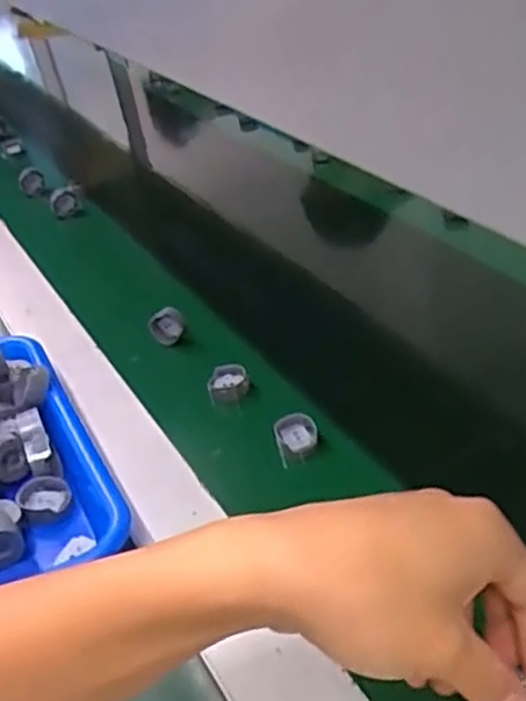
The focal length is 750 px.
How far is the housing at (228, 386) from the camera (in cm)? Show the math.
Opposite edges: (207, 384), (250, 384)
Real span ≈ 3.2 cm
Span in pixels = 250 - 207 = 43 px
Distance from the camera = focal length × real span / span in pixels = 750 × 3.2 / 43 = 55.8 cm
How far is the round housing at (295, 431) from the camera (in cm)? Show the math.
Opposite edges: (274, 434), (318, 434)
Real span ≈ 2.8 cm
Span in pixels = 318 - 274 = 44 px
Distance from the camera = focal length × real span / span in pixels = 750 × 2.8 / 44 = 47.7 cm
